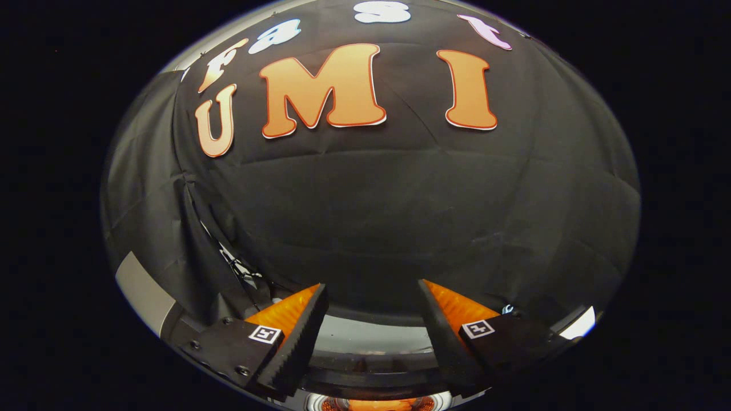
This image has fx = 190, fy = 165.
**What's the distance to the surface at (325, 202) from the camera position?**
The camera sees the surface at (325, 202) at a depth of 22.1 inches.

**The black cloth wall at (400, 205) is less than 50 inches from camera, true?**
yes

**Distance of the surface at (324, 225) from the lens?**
Measured from the camera, the surface at (324, 225) is 24.0 inches away.

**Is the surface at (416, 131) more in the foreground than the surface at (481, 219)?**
yes

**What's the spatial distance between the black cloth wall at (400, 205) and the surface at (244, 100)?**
The straight-line distance between the black cloth wall at (400, 205) and the surface at (244, 100) is 26.9 inches.

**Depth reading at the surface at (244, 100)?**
The z-distance from the camera to the surface at (244, 100) is 16.4 inches.

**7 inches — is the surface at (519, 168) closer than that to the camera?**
no

